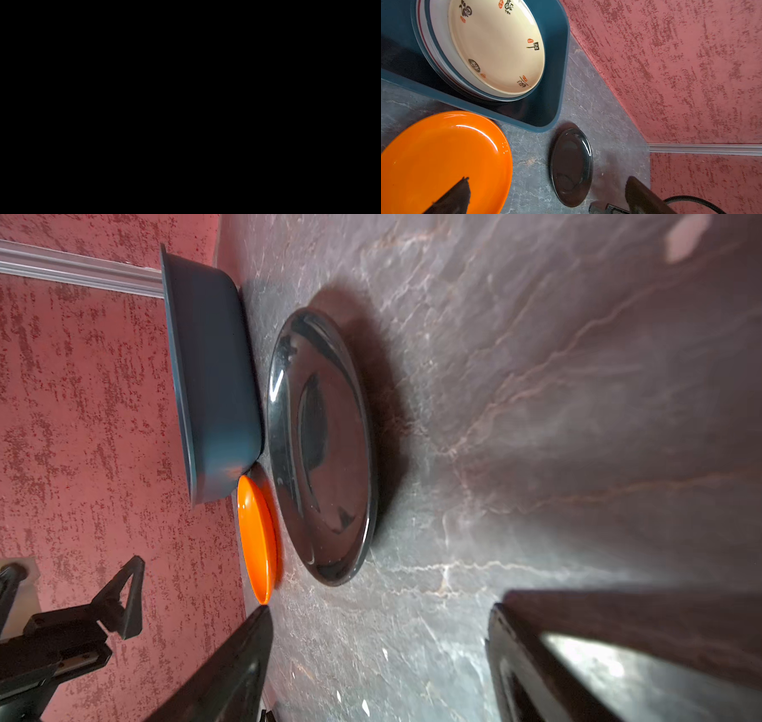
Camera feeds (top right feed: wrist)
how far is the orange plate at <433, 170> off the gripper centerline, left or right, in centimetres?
About 12.8 centimetres left.
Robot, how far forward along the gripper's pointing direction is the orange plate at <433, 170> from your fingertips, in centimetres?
Approx. 6.6 centimetres.
